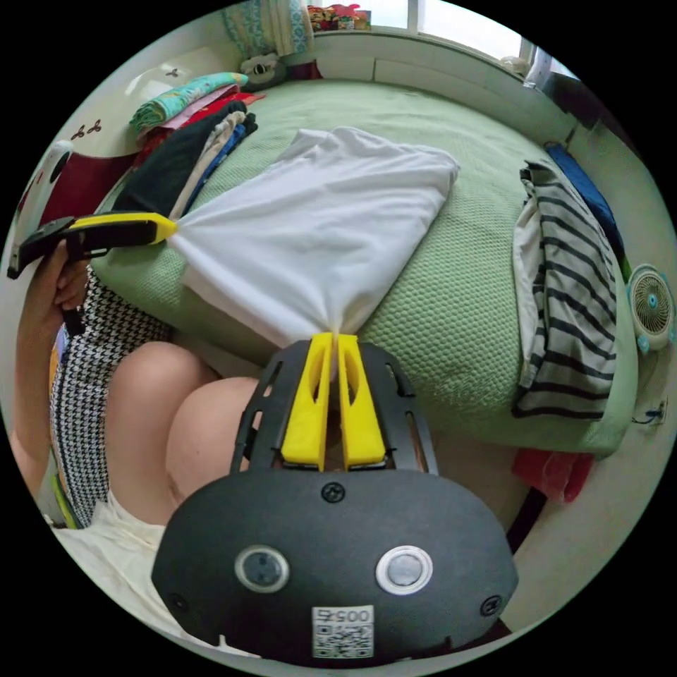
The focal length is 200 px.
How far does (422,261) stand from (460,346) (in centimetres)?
9.9

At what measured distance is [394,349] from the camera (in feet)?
0.616

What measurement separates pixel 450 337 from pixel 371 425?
15.2 centimetres

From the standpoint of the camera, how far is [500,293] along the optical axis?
0.183 metres

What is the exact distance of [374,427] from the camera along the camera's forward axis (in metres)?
0.070

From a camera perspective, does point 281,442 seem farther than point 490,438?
No

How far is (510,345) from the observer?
0.169 m

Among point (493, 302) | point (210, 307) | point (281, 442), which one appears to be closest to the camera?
point (281, 442)

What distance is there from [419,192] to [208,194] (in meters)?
0.369

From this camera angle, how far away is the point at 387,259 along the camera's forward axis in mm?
184

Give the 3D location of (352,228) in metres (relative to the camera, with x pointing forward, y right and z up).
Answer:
(0.195, 0.014, 0.124)

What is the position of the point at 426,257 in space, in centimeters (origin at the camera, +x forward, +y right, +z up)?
(19.7, 9.6, 9.5)

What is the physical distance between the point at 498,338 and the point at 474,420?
0.100 meters

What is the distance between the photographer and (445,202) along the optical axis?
21.3 cm

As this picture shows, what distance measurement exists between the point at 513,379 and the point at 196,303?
416mm

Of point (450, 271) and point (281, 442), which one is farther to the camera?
point (450, 271)

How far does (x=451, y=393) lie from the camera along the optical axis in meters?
0.185

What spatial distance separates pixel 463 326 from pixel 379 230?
5.35 inches

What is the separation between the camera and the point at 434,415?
0.205m

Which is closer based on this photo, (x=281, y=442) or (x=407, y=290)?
(x=281, y=442)

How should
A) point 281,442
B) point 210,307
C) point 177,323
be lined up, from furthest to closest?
point 177,323
point 210,307
point 281,442

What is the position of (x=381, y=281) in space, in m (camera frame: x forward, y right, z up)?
(0.181, 0.039, 0.058)

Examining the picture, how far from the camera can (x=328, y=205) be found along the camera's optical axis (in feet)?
0.684
